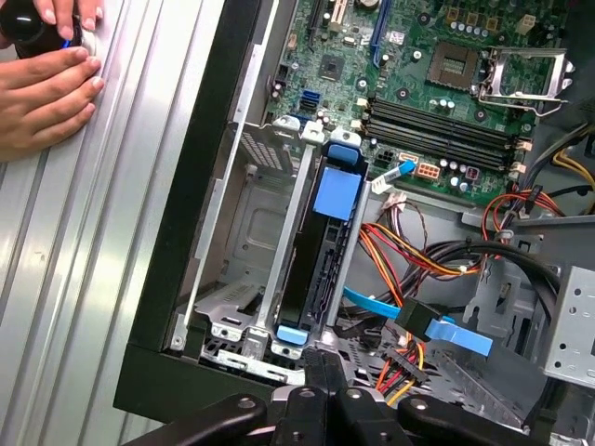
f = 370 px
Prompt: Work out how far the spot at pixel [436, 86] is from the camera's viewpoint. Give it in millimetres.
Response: Maybe 343 mm.

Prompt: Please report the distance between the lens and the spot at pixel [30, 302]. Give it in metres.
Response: That's 0.371 m.

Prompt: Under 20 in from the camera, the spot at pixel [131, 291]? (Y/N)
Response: Y.

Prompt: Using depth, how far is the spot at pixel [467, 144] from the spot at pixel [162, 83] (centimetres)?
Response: They're about 30.5 cm apart.

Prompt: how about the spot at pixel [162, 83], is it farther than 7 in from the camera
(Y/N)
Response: Y.

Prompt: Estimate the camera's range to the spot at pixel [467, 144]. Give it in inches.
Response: Its depth is about 13.2 in.

